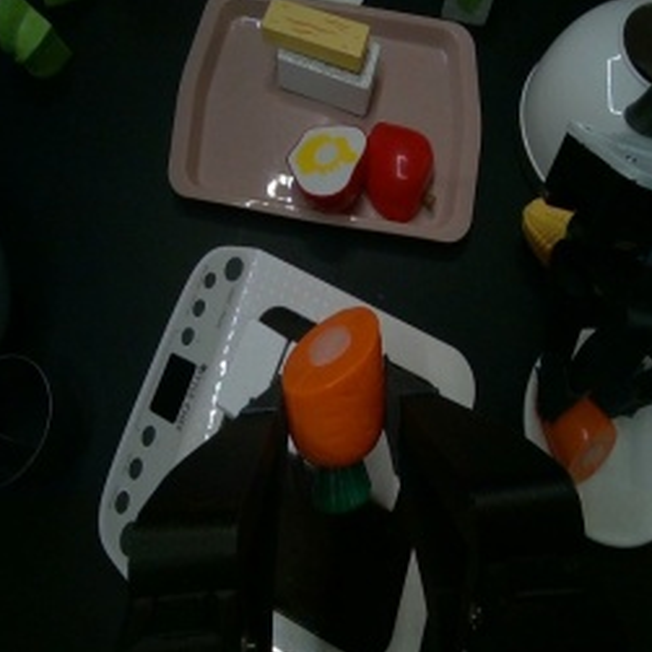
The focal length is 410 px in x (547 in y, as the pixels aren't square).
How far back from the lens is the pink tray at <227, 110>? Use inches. The pink tray at <227, 110> sits about 12.6 inches away.
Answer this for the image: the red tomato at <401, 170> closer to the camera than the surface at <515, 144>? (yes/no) yes
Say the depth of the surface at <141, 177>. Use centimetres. Depth: 30.1 centimetres.
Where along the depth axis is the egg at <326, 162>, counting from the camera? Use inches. Close to 10.4 inches.
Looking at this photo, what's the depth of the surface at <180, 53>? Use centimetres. The camera is 33.6 centimetres from the surface at <180, 53>.
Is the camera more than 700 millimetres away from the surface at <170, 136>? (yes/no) no
